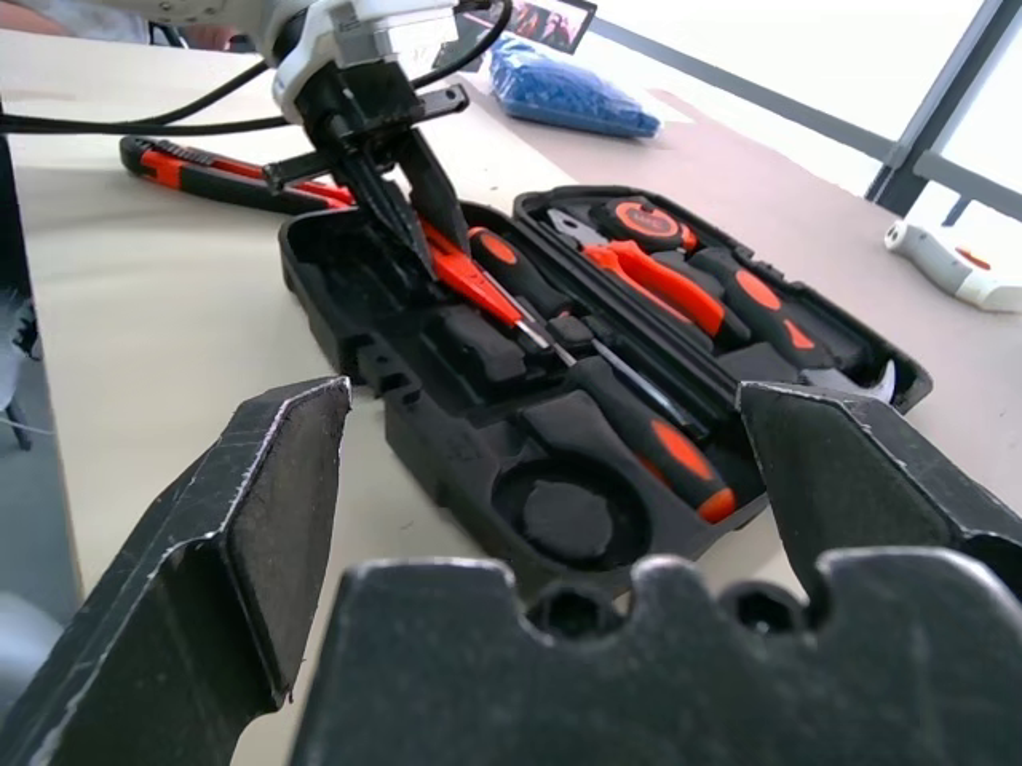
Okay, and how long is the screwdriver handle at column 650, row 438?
90 millimetres

